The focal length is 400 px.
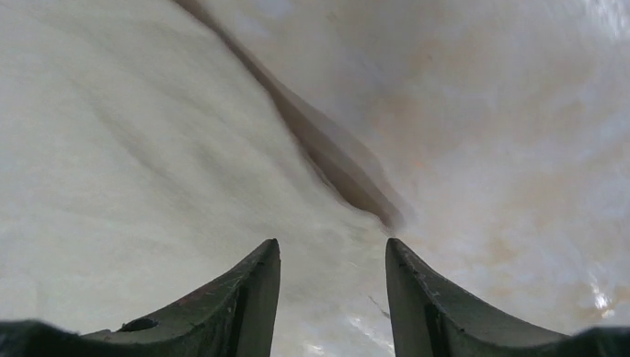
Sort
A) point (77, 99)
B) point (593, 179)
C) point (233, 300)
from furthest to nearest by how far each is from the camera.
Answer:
point (77, 99) > point (593, 179) > point (233, 300)

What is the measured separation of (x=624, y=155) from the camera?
0.455 feet

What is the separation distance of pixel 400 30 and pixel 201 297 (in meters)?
0.11

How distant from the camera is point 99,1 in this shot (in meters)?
0.16

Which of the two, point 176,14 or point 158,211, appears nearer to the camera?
point 176,14

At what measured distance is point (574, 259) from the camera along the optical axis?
0.17 m

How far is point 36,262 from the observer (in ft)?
0.93

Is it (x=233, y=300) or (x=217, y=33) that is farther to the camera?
(x=217, y=33)

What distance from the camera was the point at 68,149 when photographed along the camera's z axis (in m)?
0.21

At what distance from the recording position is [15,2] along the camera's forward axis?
169 mm

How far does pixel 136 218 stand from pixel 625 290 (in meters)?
0.25

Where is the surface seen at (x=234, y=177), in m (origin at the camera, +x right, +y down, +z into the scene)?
(-0.038, -0.001, 0.193)

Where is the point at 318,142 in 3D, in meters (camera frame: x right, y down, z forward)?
(0.002, -0.015, 0.170)

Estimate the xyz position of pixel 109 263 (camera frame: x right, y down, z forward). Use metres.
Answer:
(-0.131, 0.055, 0.262)

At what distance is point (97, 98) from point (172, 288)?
13.0 cm

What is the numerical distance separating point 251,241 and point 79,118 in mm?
101

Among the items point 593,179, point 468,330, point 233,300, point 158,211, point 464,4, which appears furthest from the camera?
point 158,211

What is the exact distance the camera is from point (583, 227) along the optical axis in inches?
6.32

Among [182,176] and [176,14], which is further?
[182,176]

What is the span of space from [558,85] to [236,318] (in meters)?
0.13

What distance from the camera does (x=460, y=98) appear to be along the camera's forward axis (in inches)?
5.66

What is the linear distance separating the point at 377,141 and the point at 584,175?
82 mm

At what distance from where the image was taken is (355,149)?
167 mm
